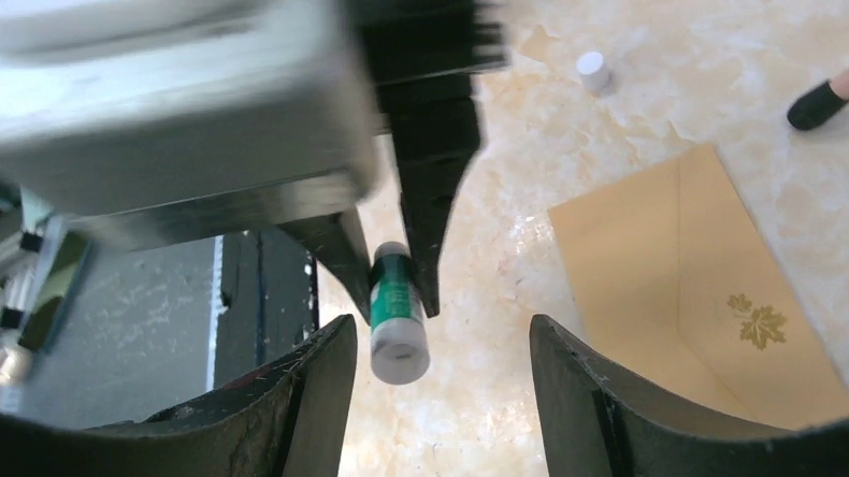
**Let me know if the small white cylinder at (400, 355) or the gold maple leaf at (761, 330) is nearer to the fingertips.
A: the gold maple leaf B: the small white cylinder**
B: the small white cylinder

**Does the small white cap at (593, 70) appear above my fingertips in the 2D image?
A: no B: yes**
B: yes

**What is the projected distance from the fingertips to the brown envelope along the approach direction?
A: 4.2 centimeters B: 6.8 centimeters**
B: 6.8 centimeters

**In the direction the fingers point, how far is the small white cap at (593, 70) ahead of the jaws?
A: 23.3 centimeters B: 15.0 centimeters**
A: 23.3 centimeters

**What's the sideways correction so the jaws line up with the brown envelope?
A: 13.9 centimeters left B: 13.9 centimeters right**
B: 13.9 centimeters right

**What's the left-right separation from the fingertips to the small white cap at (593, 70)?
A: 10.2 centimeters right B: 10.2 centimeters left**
A: 10.2 centimeters right

